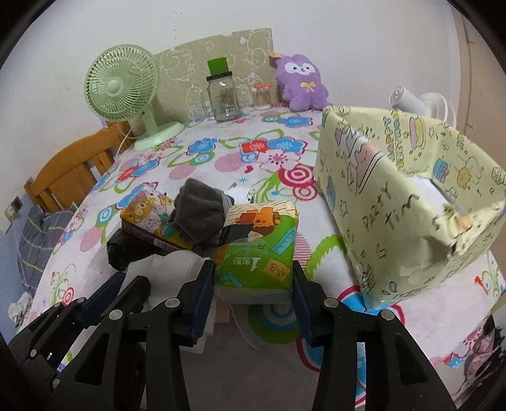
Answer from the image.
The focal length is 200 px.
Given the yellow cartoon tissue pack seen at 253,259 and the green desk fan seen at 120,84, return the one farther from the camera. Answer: I think the green desk fan.
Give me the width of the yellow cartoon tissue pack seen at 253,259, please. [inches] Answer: Around 1.9 in across.
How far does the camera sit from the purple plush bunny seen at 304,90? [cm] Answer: It's 44.0 cm away.
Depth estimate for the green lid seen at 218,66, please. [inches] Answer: About 15.5 in.
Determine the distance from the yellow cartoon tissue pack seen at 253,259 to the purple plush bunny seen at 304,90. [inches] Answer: Just about 20.3 in.
